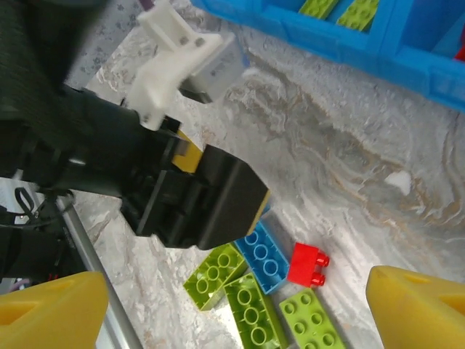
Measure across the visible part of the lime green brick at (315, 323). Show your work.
Physical size ≈ 3.0 cm
Edges: (294, 335), (327, 317)
Size in pixels = √((327 − 294)² + (335 − 317)²) = 38 px
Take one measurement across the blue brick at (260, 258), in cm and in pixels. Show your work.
Physical size ≈ 3.1 cm
Edges: (249, 266), (279, 248)
Size in pixels = √((279 − 249)² + (266 − 248)²) = 35 px
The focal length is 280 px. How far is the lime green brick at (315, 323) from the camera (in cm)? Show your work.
Distance = focal length × physical size ÷ size in pixels = 280 × 3.0 ÷ 38 = 22.1 cm
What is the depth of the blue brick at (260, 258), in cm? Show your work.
Distance = focal length × physical size ÷ size in pixels = 280 × 3.1 ÷ 35 = 24.8 cm
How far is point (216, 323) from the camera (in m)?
0.270
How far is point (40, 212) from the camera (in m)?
0.446
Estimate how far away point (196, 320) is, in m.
0.281
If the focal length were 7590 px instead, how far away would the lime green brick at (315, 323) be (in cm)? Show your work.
Distance = focal length × physical size ÷ size in pixels = 7590 × 3.0 ÷ 38 = 599.2 cm
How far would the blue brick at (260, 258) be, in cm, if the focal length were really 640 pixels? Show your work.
Distance = focal length × physical size ÷ size in pixels = 640 × 3.1 ÷ 35 = 56.7 cm
